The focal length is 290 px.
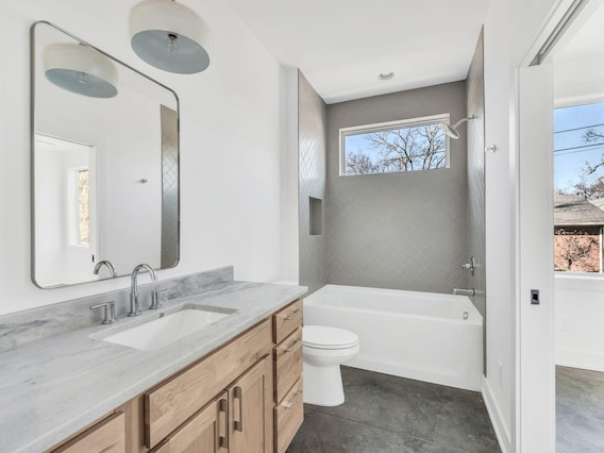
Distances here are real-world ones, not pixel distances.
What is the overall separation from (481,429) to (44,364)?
2.28m

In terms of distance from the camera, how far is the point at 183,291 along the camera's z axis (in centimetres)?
159

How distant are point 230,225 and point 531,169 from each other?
176cm

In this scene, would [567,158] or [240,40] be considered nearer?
[240,40]

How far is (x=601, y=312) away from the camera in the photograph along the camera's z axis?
8.08 ft

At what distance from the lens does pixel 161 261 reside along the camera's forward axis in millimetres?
1511

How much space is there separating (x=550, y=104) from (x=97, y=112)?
209 centimetres

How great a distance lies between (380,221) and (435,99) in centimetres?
146

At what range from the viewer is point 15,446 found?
49cm

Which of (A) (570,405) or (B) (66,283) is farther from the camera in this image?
(A) (570,405)

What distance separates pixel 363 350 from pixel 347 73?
267cm

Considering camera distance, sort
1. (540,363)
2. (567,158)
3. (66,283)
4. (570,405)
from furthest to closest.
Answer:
(567,158)
(570,405)
(540,363)
(66,283)

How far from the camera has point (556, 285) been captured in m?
2.58

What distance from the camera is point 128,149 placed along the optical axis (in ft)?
4.53

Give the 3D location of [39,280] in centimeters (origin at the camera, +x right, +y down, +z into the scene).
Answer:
(-91, 19, 101)

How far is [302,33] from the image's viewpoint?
229 centimetres

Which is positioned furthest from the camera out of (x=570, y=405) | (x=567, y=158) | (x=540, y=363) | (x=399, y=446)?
(x=567, y=158)

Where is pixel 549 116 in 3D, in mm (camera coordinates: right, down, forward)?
(1195, -532, 1400)

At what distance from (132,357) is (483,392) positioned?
2.42 m

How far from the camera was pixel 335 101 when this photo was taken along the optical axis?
3.56 meters

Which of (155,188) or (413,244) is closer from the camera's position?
(155,188)

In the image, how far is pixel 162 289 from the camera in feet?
4.80

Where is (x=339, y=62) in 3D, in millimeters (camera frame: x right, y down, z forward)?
(350, -1521, 2688)
